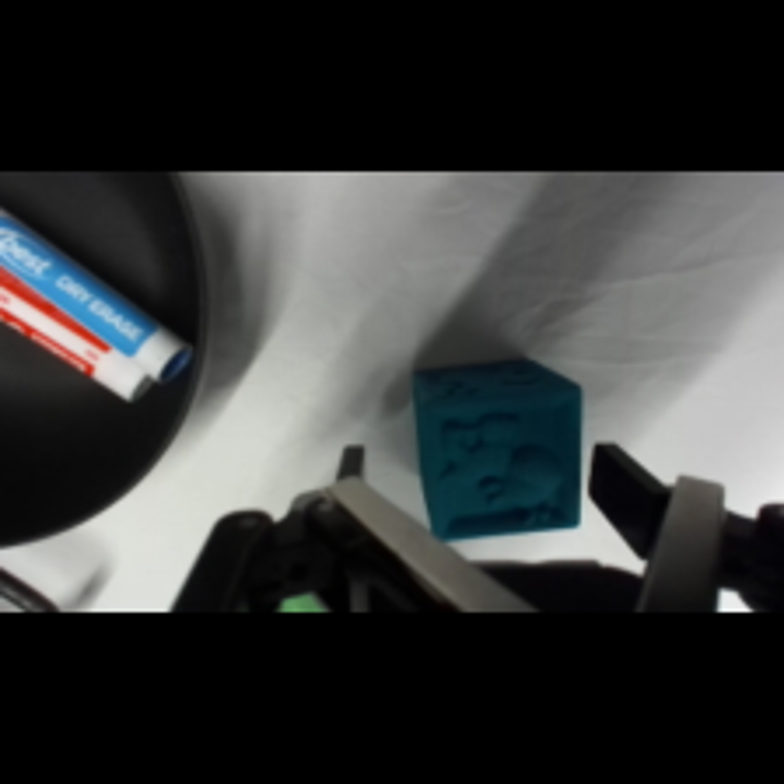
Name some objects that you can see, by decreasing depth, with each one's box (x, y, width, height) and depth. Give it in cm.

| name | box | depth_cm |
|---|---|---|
| black plate | [0, 172, 206, 374] | 17.2 |
| blue dry erase marker | [0, 210, 192, 172] | 15.2 |
| teal cube | [413, 360, 168, 182] | 15.0 |

